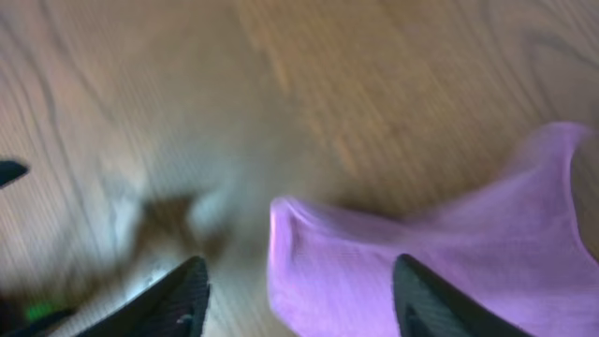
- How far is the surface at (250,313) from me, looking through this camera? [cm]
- 30.2 centimeters
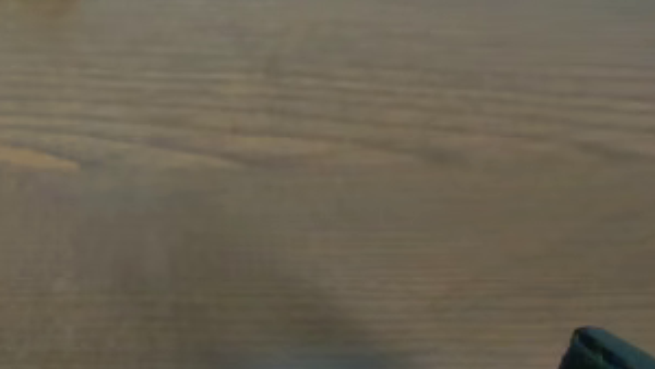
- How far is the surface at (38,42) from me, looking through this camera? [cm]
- 37.0 centimeters
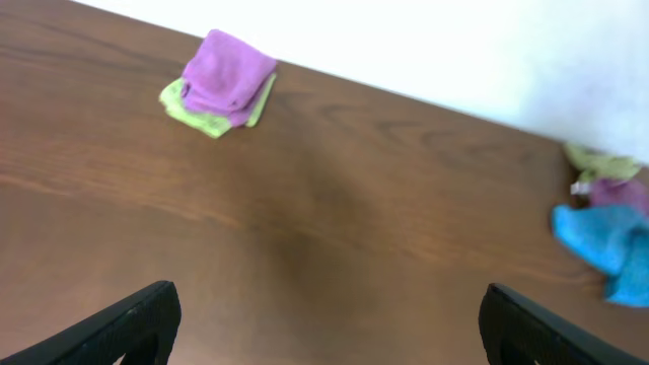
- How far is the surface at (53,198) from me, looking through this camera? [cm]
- 41.6 centimeters
